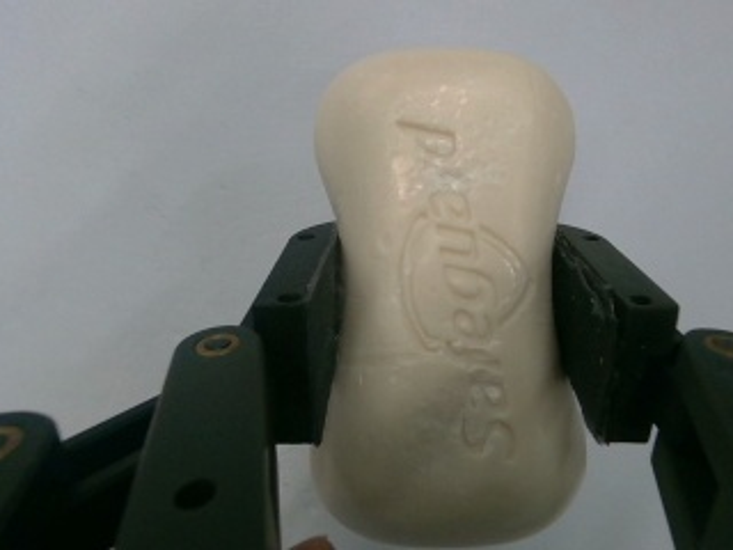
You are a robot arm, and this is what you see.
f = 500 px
The z-distance from the camera to the cream soap bar located at (447, 285) is 3.0 inches.
The estimated depth of point (479, 523) from the camera is 3.0 inches.
In camera coordinates, point (450, 81) has a depth of 3.0 inches.
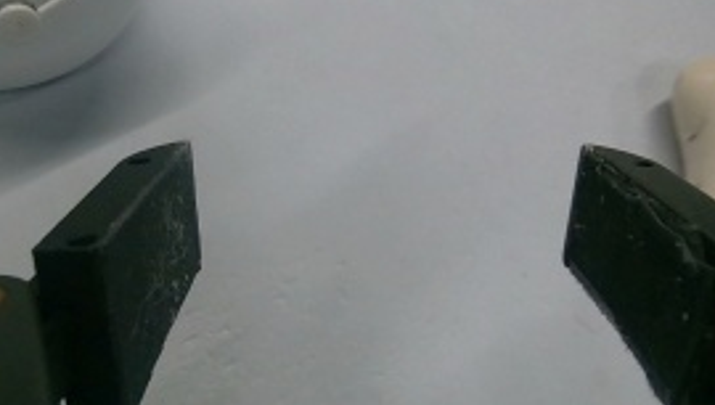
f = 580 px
The z-distance from the camera to point (282, 173) is 6.9 inches.
The estimated depth of point (207, 258) from the camera is 6.3 inches.
In camera coordinates, point (406, 160) has a depth of 7.3 inches.
